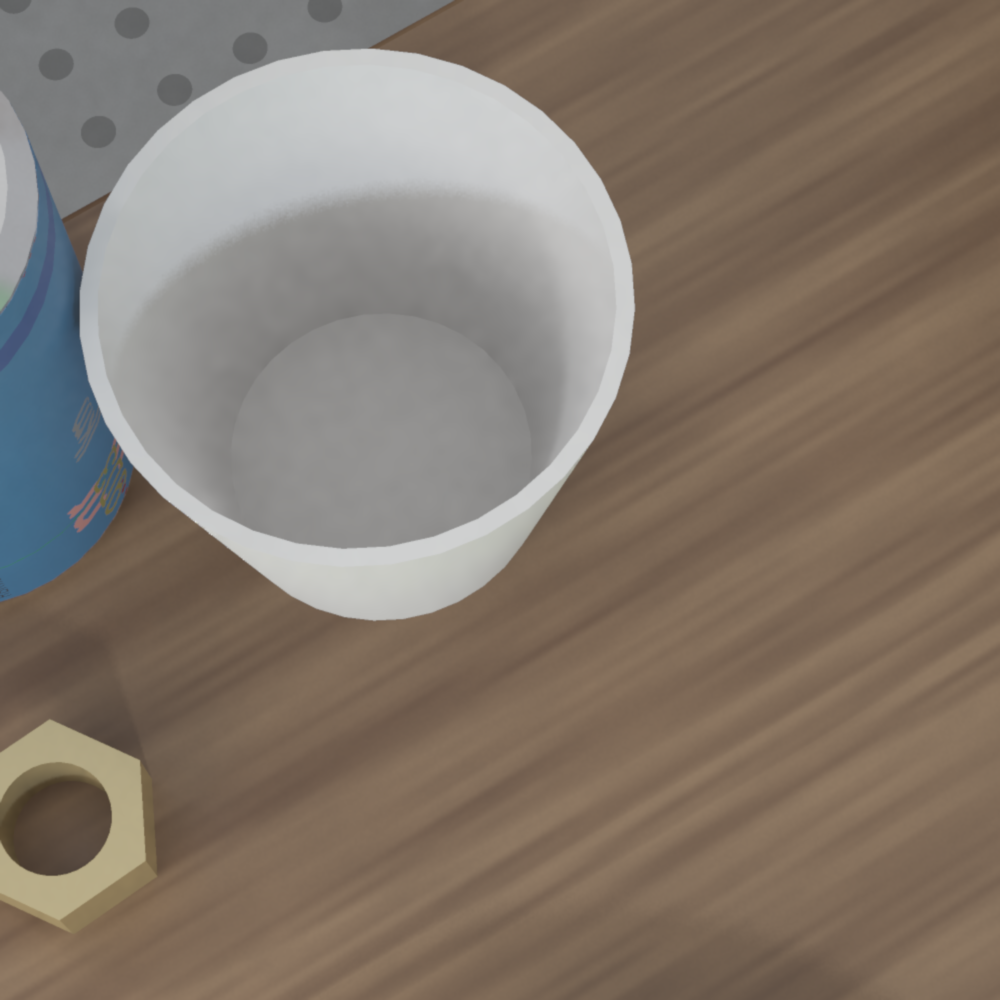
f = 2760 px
How far is the cup at x=359, y=323 from me, looking through this camera in centimetres? No need to be exact. Digits only.
Answer: 54
Tell me the distance from the viewpoint to the surface at x=389, y=597. Give it in centimetres. No need to be exact. Digits only.
Answer: 49
distance the surface at x=389, y=597 and the nut at x=124, y=842
Give it in centimetres. No need to be exact. Digits only.
Answer: 7
Length of the straight line joining the surface at x=149, y=323 and the cup at x=359, y=323 in centimetres? No need to be exact. Digits only.
Answer: 7
At what distance from the camera does the nut at x=124, y=842 appear in centimetres? No need to be exact. Digits only.
Answer: 50
From the camera, how far is the surface at x=149, y=323 in centimetres? No need to be exact. Digits only.
Answer: 48
